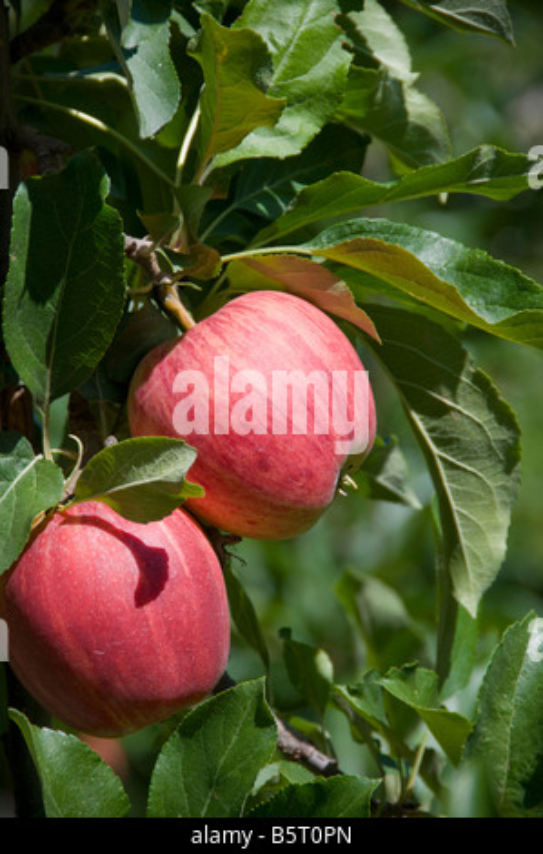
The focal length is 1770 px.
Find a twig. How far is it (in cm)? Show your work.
Position in the image: (293, 742)
Edges: (220, 680), (333, 774)
Span in pixels = √((333 − 220)² + (774 − 680)²) = 147 px
True span ≈ 4.9 cm
Distance = focal length × true span ÷ span in pixels = 1770 × 4.9 ÷ 147 = 59.0 cm
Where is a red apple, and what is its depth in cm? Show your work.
Position in the image: (258, 411)
Edges: (220, 309), (306, 529)
Span in pixels = √((306 − 220)² + (529 − 309)²) = 236 px
True span ≈ 6.8 cm
Distance = focal length × true span ÷ span in pixels = 1770 × 6.8 ÷ 236 = 51.0 cm
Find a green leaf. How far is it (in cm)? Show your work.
Position in the image: (454, 444)
Edges: (414, 313), (494, 578)
Span in pixels = √((494 − 414)² + (578 − 313)²) = 277 px
True span ≈ 9.1 cm
Distance = focal length × true span ÷ span in pixels = 1770 × 9.1 ÷ 277 = 58.1 cm
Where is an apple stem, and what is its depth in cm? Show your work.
Position in the image: (158, 280)
Edges: (128, 235), (189, 327)
Span in pixels = √((189 − 128)² + (327 − 235)²) = 110 px
True span ≈ 3.4 cm
Distance = focal length × true span ÷ span in pixels = 1770 × 3.4 ÷ 110 = 54.7 cm
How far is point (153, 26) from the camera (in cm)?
52.4
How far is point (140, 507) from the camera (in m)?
0.482
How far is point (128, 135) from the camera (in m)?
0.619
